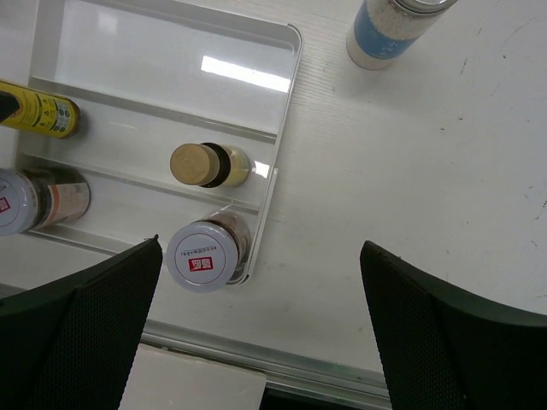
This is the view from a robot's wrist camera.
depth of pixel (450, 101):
36 centimetres
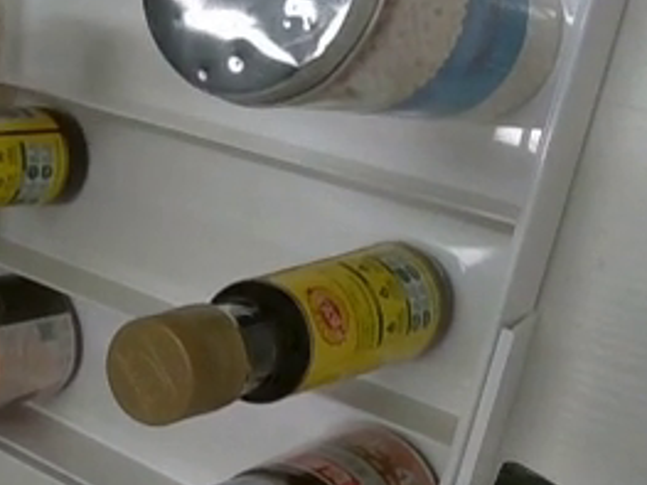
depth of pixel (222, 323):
25 centimetres
